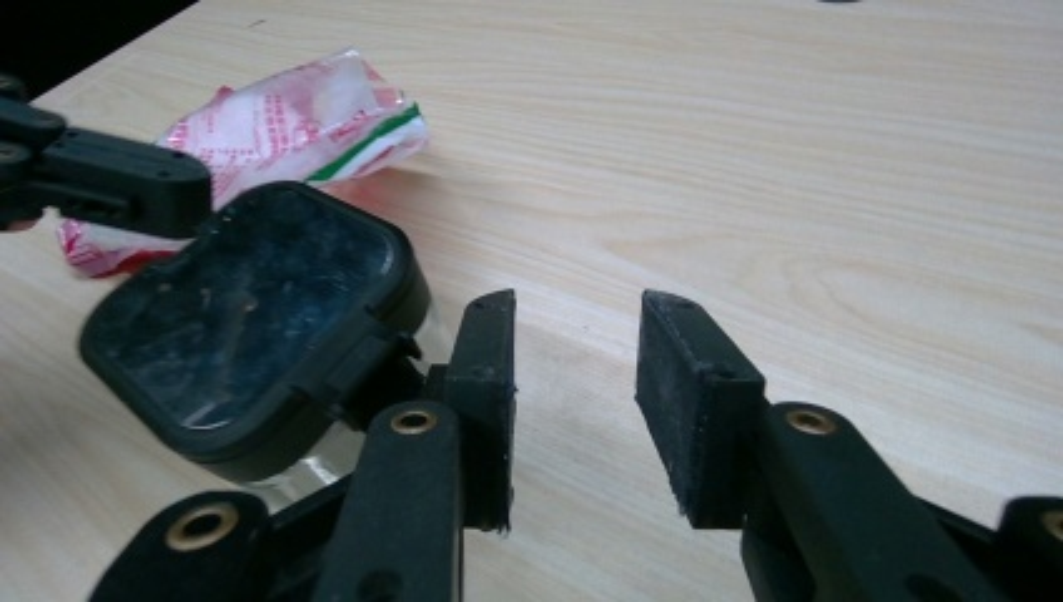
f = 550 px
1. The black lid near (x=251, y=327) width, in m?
0.07 m or so.
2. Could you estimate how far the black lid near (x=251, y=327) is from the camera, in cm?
The depth is 14 cm.
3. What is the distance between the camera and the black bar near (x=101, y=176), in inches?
That's 6 in.
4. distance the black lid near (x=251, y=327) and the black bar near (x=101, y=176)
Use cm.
That's roughly 7 cm.
